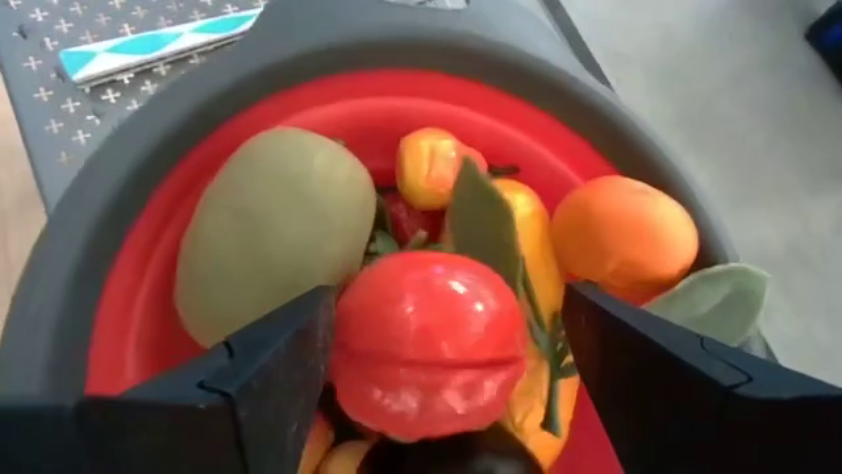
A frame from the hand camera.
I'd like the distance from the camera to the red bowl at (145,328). 120 millimeters
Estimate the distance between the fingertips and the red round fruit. 15 millimeters
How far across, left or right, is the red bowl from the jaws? left: 88 millimeters
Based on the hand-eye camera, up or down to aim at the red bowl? down
